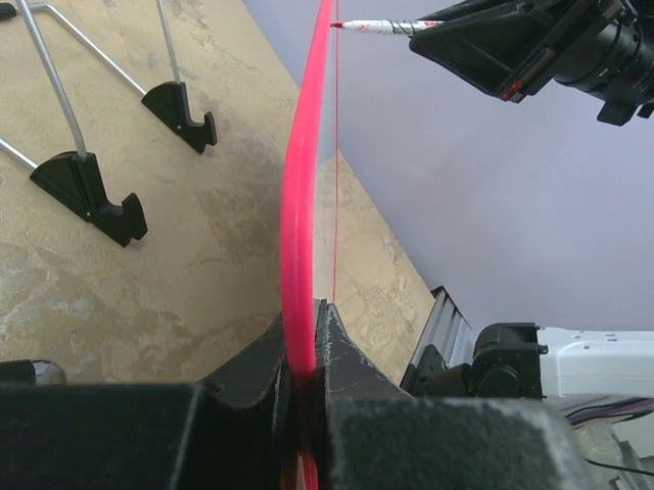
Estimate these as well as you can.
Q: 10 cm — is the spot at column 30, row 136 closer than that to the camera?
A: no
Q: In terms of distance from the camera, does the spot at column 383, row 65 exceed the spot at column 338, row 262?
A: yes
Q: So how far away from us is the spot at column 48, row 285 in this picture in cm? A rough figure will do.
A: 23 cm
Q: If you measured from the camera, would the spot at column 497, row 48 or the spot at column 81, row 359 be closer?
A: the spot at column 81, row 359
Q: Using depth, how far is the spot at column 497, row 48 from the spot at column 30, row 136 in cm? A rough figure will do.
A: 34 cm
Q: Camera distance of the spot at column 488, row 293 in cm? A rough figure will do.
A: 71 cm
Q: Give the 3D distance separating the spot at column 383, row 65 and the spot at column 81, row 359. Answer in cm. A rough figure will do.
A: 60 cm
